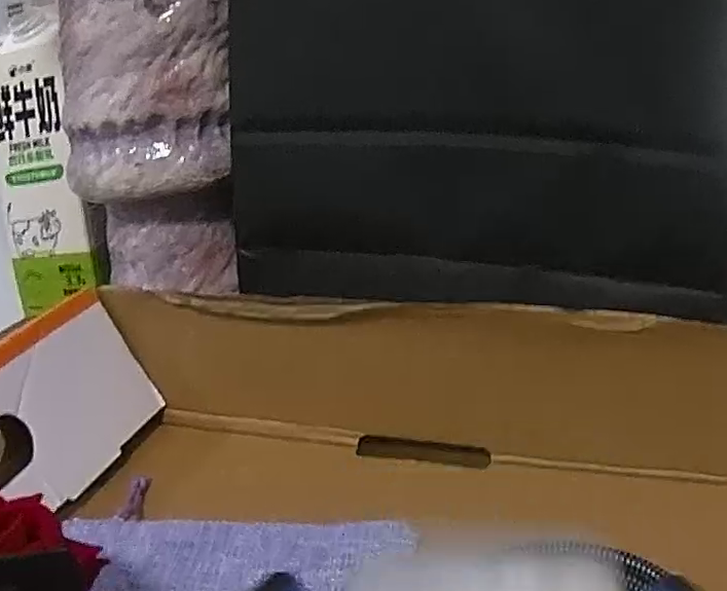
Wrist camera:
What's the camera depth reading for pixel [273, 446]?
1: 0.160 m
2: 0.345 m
2: 0.345 m

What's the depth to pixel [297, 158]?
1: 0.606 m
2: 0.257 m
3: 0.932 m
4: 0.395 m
4: 0.395 m

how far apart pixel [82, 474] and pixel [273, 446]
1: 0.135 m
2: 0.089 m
2: 0.089 m

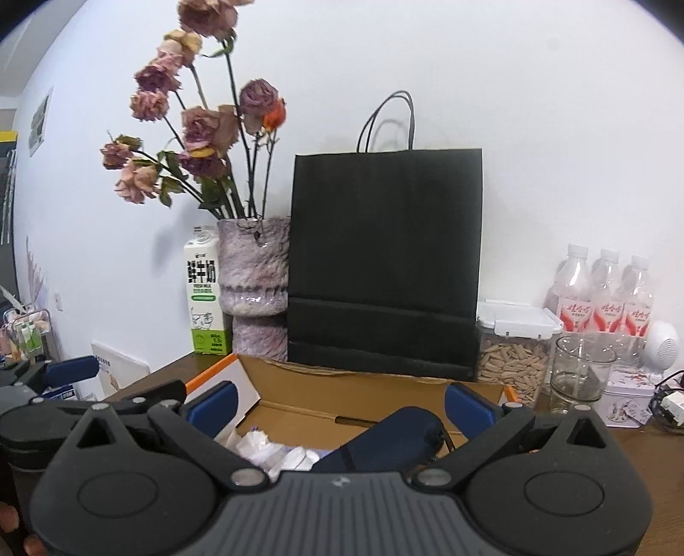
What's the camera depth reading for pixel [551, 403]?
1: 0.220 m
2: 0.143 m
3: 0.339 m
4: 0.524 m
3: 0.339 m

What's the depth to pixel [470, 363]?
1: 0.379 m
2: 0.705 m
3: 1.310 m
1: 0.379 m

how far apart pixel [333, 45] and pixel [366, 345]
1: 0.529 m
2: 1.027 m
1: 0.529 m

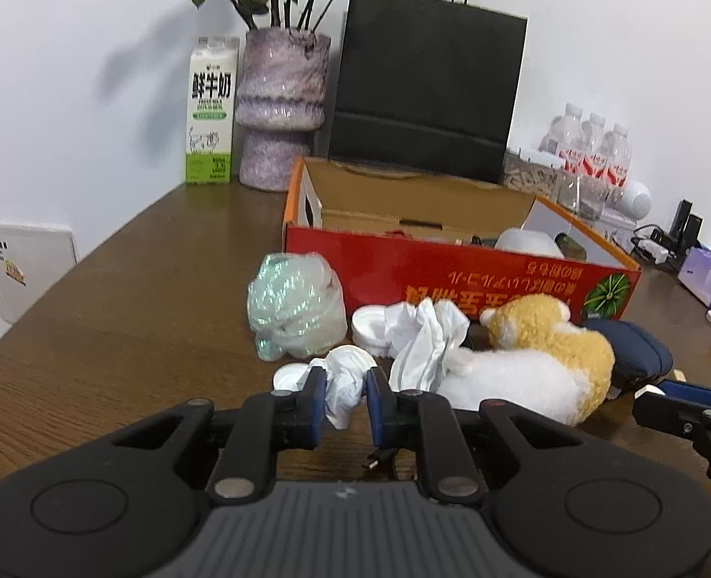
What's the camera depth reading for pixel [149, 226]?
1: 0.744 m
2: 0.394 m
2: 0.394 m

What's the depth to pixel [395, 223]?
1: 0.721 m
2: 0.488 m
2: 0.488 m

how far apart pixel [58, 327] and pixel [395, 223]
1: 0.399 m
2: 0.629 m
1: 0.399 m

